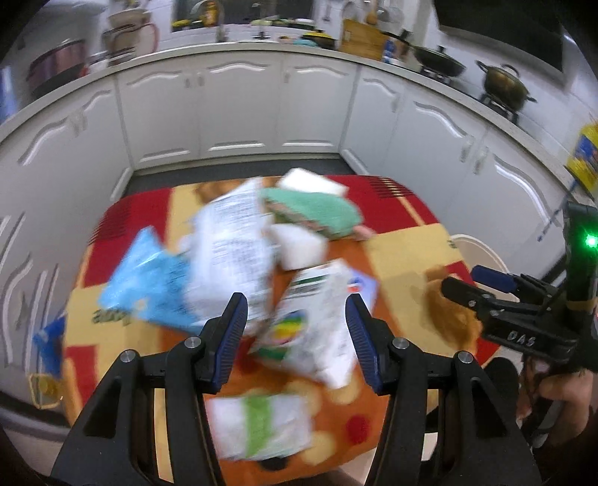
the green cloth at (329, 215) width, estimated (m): 0.043
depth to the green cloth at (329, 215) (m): 0.257
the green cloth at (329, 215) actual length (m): 0.118
